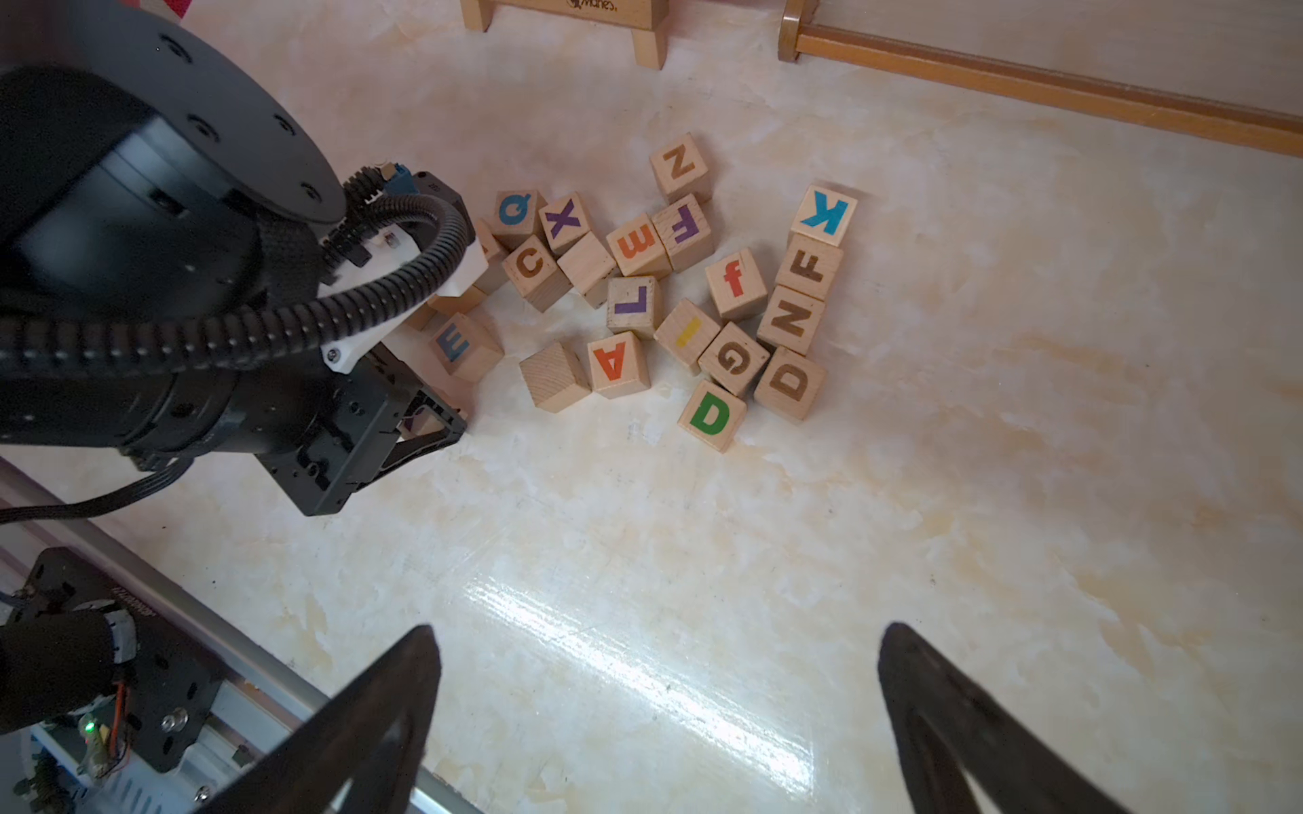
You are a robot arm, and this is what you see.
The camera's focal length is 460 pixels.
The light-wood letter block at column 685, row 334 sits 265 millimeters from the camera.
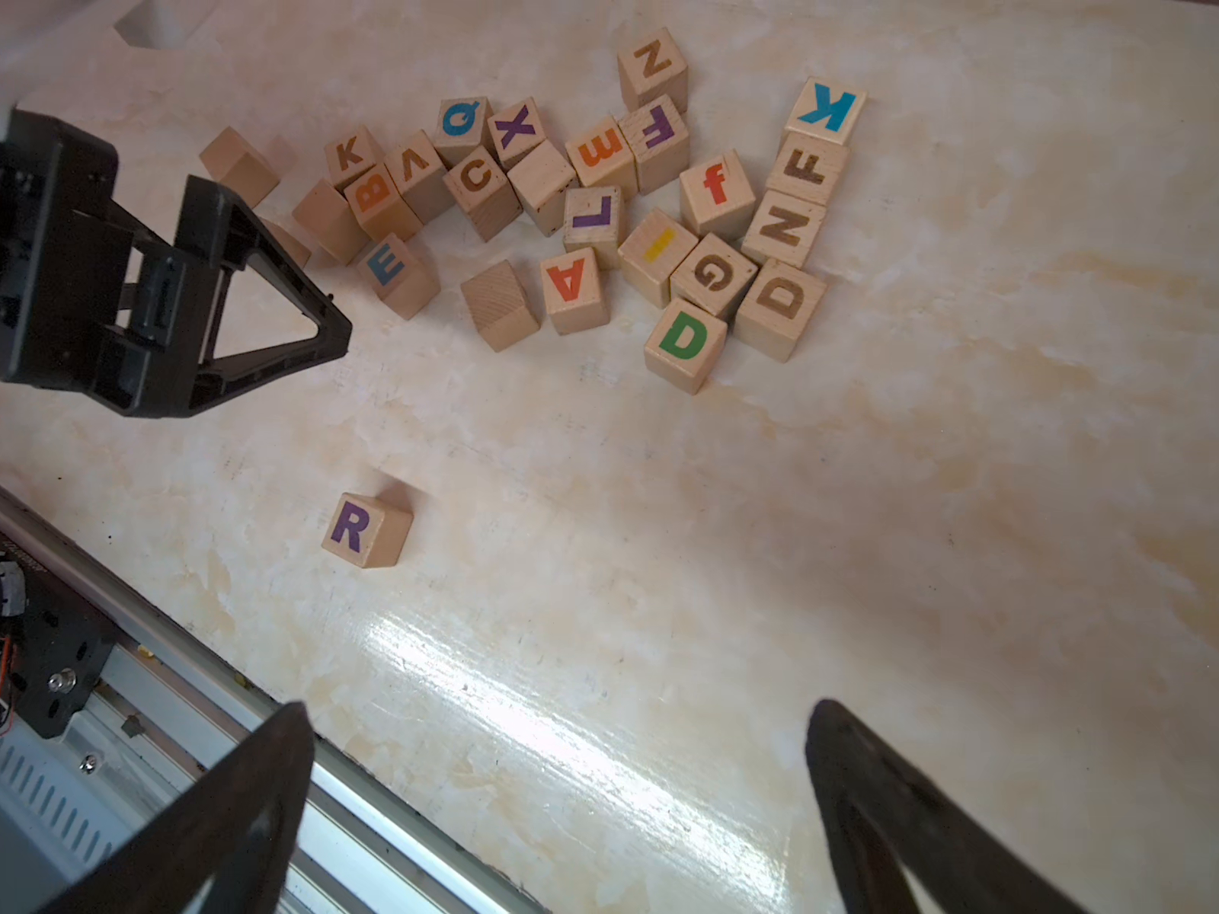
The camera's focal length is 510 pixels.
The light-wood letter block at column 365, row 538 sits 265 millimeters from the camera.
